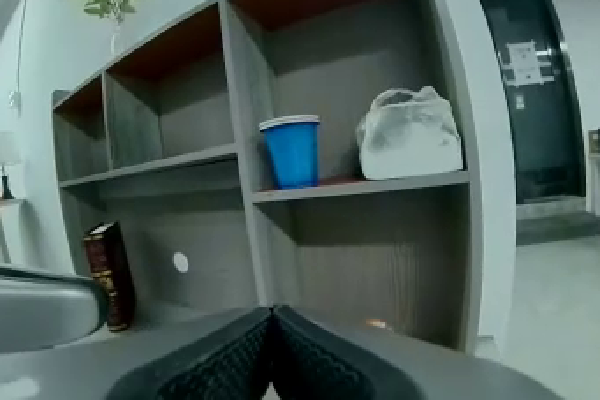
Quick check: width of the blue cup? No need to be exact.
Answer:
approx. 56 mm
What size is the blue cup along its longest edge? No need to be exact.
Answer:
approx. 82 mm
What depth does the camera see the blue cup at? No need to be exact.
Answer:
approx. 299 mm
